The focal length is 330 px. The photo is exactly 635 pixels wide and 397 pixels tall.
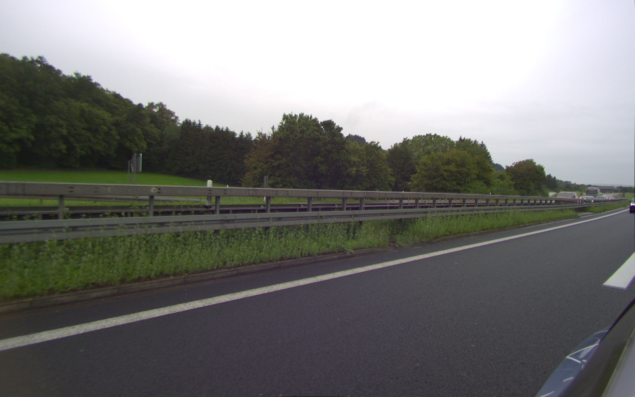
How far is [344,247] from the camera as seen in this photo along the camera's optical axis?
832 centimetres

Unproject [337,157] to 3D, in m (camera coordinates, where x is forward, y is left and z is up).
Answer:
(37.44, -2.77, 4.10)

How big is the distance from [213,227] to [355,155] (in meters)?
34.8

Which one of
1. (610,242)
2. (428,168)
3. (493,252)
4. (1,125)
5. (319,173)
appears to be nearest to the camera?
(493,252)

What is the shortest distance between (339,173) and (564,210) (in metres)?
21.8

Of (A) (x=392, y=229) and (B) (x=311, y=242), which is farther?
(A) (x=392, y=229)

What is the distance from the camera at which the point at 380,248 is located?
9130 millimetres

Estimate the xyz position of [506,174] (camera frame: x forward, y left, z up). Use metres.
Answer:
(71.91, -42.39, 4.17)

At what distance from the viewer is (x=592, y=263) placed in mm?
7396

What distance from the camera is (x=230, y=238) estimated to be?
735 centimetres

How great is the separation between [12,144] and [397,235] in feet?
318

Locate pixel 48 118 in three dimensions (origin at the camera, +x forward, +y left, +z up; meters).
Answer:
(78.85, 63.71, 17.56)

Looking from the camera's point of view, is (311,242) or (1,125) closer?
(311,242)

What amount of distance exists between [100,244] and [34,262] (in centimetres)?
90

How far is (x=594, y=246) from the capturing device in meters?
9.83

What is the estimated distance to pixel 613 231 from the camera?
46.9 feet

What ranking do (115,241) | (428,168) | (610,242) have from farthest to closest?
1. (428,168)
2. (610,242)
3. (115,241)

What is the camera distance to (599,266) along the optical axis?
7.16 meters

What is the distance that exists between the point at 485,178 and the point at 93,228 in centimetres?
6840

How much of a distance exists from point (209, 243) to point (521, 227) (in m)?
15.9

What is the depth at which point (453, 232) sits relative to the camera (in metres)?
12.2

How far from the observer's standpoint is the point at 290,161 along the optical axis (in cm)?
3666

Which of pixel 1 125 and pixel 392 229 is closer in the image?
pixel 392 229
